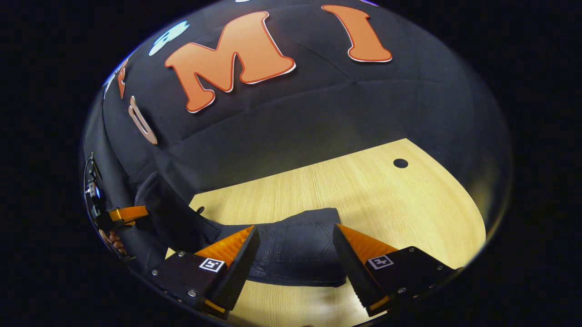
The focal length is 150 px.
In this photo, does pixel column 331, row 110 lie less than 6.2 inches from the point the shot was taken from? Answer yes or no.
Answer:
No.
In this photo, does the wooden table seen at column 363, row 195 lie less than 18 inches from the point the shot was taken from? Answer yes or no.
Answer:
Yes.
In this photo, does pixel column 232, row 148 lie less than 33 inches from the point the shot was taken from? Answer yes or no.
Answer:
Yes.
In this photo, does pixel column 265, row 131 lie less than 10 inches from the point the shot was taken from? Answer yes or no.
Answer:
No.
